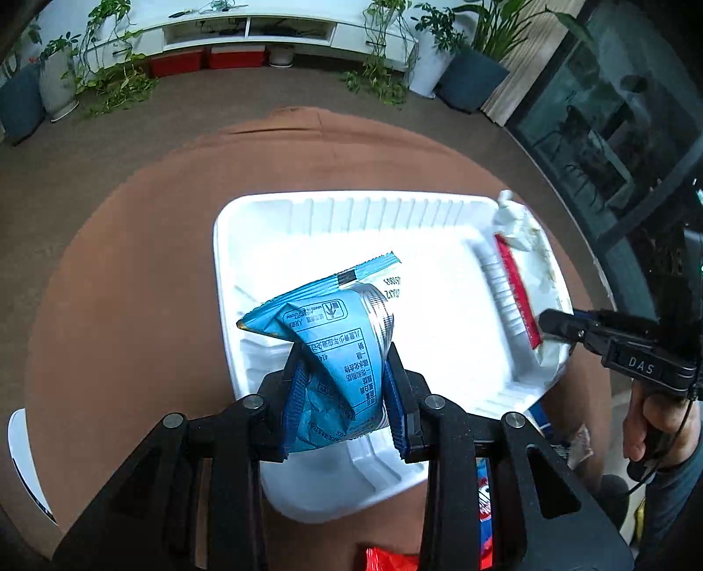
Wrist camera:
What distance separates point (317, 421) from the blue snack bag at (338, 346)? Round it. Tell me briefly. Don't guess: give 'NOT_FOUND' if it isn't shown. Answer: The distance is about 0.03 m.
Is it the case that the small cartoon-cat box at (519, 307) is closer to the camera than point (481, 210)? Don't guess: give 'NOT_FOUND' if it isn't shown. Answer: NOT_FOUND
distance camera point (166, 182)
Round it. Tell me briefly. Answer: Point (166, 182) sits about 0.20 m away.
Depth-wise, how much farther is point (475, 395) than point (153, 363)? Round it. Tell me briefly. Answer: Point (475, 395) is farther by 0.05 m.
